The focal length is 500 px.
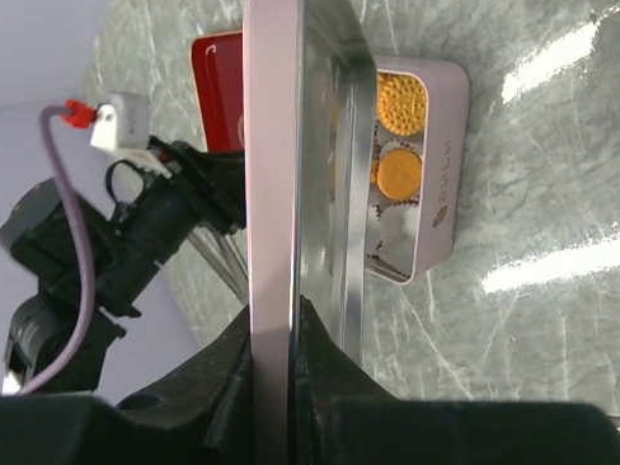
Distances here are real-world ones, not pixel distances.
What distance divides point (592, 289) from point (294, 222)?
1.167ft

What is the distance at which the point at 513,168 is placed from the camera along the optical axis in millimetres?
391

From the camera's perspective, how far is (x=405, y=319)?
0.533 meters

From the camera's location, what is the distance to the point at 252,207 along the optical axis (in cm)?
9.9

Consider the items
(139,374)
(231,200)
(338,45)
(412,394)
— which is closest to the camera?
(338,45)

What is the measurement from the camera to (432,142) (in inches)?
14.66

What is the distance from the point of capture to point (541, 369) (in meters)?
0.432

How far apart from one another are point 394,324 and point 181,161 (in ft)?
0.944

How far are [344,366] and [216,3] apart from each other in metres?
0.584

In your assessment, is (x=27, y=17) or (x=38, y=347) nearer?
(x=38, y=347)

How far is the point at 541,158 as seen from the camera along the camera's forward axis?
1.224 ft

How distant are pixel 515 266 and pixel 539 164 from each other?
0.089 metres

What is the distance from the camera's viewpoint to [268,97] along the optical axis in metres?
0.096

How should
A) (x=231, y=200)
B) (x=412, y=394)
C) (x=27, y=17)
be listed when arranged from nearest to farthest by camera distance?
1. (x=231, y=200)
2. (x=412, y=394)
3. (x=27, y=17)

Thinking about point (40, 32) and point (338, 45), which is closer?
point (338, 45)

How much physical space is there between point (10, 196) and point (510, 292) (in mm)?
864

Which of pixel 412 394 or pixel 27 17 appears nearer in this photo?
pixel 412 394

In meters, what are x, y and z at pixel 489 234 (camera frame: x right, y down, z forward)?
(0.152, 0.002, 0.426)

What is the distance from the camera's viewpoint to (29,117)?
955 mm

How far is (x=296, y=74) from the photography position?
9.5 centimetres

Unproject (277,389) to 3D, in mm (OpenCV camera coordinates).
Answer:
(-5, 25, 79)

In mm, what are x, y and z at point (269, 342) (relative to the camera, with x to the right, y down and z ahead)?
(-8, 22, 99)

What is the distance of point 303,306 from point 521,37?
1.019ft
